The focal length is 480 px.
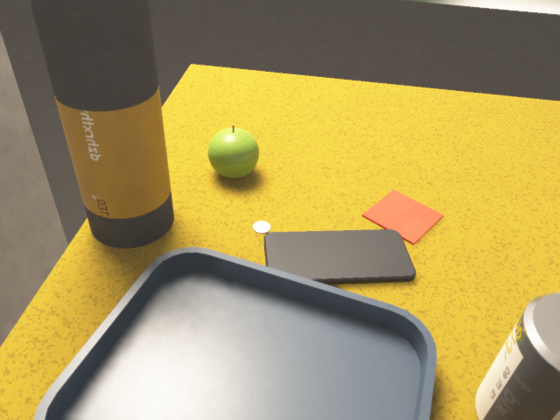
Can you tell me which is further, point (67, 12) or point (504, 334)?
point (504, 334)

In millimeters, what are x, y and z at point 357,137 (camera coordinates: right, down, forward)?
(109, -102, 683)

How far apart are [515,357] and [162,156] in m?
0.338

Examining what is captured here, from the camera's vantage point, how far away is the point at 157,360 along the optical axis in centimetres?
39.2

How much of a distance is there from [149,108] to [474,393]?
1.176 ft

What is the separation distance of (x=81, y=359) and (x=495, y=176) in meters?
0.526

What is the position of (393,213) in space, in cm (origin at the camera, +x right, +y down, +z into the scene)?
(12.9, 0.4, 55.1)

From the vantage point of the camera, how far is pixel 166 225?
0.508 metres

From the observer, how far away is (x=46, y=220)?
109.4cm

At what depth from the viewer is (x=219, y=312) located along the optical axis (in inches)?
16.99

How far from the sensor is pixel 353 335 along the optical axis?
0.420 meters

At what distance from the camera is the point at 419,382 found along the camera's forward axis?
38.6 cm

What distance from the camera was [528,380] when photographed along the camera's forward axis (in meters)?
0.306

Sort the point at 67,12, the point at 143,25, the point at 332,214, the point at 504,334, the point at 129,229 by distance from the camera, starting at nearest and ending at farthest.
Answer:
the point at 67,12 → the point at 143,25 → the point at 504,334 → the point at 129,229 → the point at 332,214

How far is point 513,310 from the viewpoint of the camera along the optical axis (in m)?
0.455

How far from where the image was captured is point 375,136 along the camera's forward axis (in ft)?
2.255

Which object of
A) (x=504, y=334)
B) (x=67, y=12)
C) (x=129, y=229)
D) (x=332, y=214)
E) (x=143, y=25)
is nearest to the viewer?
(x=67, y=12)

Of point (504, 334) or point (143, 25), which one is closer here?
point (143, 25)

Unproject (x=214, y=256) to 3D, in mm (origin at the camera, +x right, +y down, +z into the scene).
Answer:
(-61, 44, 451)

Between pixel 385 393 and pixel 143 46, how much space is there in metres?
0.335

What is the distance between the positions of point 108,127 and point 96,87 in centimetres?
3.6

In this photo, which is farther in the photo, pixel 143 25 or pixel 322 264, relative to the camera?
pixel 322 264

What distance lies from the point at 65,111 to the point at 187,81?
412 millimetres
